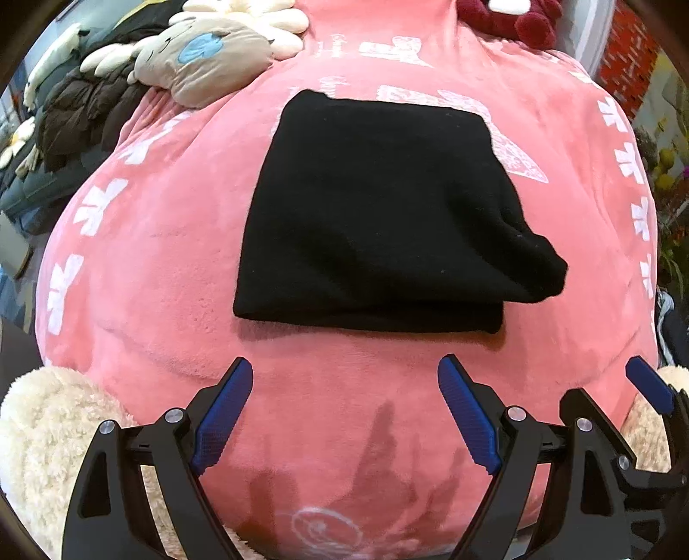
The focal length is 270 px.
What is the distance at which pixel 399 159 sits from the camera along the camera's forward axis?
160mm

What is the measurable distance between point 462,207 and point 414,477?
0.17 meters

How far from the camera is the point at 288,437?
14.1 cm

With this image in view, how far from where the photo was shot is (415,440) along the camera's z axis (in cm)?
14.0

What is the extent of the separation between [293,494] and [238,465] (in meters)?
0.04

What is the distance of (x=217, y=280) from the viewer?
0.607 ft

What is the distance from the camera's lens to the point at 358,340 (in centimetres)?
16.7

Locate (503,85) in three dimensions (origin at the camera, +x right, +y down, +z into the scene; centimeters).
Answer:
(47.8, -61.6, 52.9)

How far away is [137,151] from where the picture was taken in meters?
0.32

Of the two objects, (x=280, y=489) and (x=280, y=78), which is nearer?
(x=280, y=489)

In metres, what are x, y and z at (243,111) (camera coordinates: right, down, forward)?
(-0.163, -0.279, 0.331)

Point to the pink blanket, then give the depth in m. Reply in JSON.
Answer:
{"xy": [172, 258], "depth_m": 0.197}

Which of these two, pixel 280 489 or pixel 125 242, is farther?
pixel 125 242

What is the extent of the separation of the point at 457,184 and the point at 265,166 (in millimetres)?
127

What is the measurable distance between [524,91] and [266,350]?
0.87 meters

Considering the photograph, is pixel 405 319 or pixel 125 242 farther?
pixel 125 242

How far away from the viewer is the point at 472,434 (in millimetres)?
73

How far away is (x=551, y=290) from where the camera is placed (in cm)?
11.6
